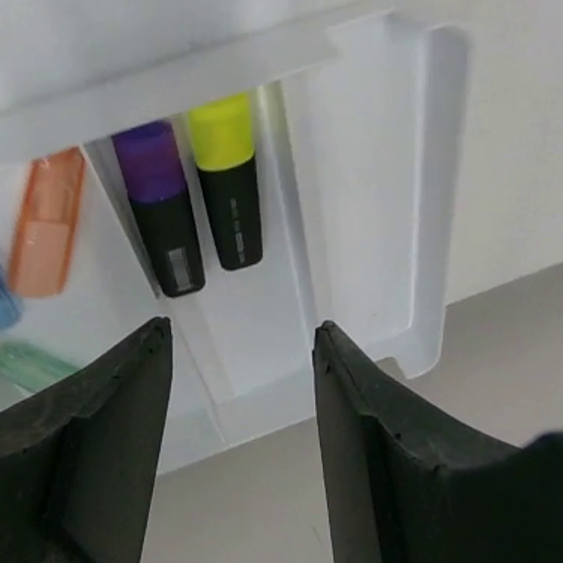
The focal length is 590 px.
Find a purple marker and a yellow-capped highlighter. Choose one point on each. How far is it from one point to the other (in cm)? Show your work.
Purple marker: pixel (149, 159), depth ≈ 24.9 cm
Yellow-capped highlighter: pixel (222, 125), depth ≈ 24.9 cm
Difference across the image ≈ 3.4 cm
Depth difference = 24.9 - 24.9 = 0.0 cm
Straight-line distance = √(difference across the image² + depth difference²) = √(3.4² + 0.0²) = 3.4 cm
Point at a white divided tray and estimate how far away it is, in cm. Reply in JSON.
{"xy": [356, 84], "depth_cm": 27.5}
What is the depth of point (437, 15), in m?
0.233
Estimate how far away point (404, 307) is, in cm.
41.5
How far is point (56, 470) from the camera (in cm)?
7.0
